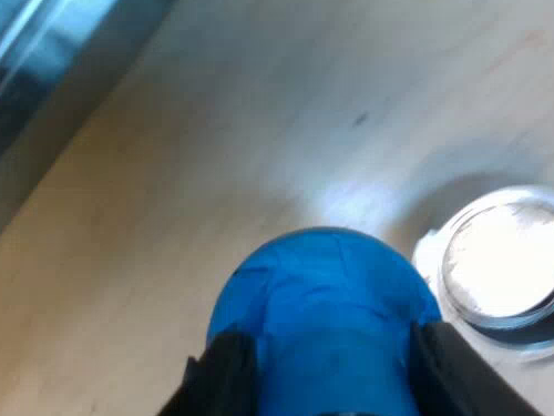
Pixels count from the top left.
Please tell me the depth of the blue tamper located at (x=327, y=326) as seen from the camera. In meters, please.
Around 0.110m.
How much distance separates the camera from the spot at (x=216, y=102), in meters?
That's 0.247m.
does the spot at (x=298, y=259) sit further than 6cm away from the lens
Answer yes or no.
Yes
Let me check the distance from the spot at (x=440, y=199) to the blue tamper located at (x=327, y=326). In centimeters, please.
Straight line: 15.2cm.
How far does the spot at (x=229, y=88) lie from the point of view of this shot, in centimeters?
Roughly 24.7cm from the viewpoint.
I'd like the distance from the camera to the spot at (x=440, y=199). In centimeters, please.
The camera is 25.1cm from the spot at (x=440, y=199).
